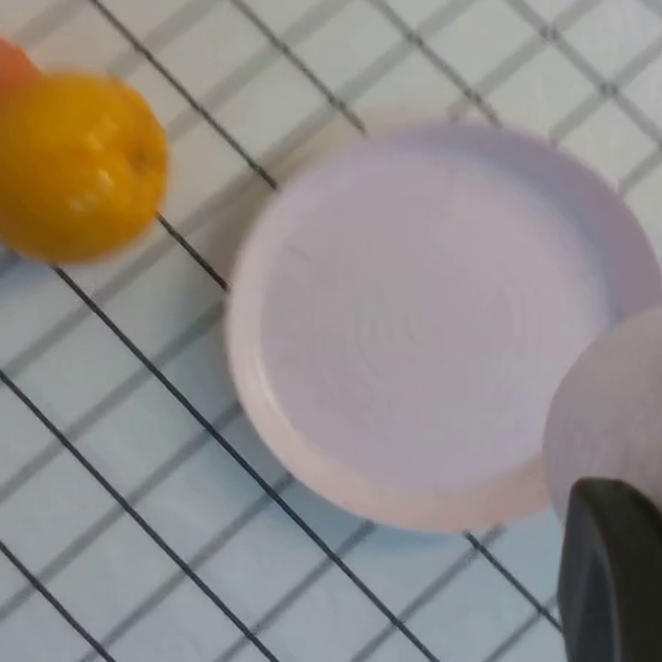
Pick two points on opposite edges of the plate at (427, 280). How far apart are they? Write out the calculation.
Actual size ≈ 17.8 cm
Edges: (324, 495), (532, 138)
Size in the image = √((532 - 324)² + (495 - 138)²) = 413 px
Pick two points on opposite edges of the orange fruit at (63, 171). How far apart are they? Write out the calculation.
Actual size ≈ 7.3 cm
Edges: (29, 255), (103, 77)
Size in the image = √((103 - 29)² + (255 - 77)²) = 193 px
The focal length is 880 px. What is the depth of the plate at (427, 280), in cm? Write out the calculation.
Depth = focal length × actual size / size in the image = 880 × 17.8 / 413 = 37.9 cm
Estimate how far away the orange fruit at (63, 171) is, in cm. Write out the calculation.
Depth = focal length × actual size / size in the image = 880 × 7.3 / 193 = 33.3 cm
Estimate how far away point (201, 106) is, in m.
0.395
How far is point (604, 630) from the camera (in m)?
0.097
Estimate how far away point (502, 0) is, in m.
0.407
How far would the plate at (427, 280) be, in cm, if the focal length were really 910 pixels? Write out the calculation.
Depth = focal length × actual size / size in the image = 910 × 17.8 / 413 = 39.2 cm
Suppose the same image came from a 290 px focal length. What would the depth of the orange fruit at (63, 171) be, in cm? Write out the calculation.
Depth = focal length × actual size / size in the image = 290 × 7.3 / 193 = 11.0 cm
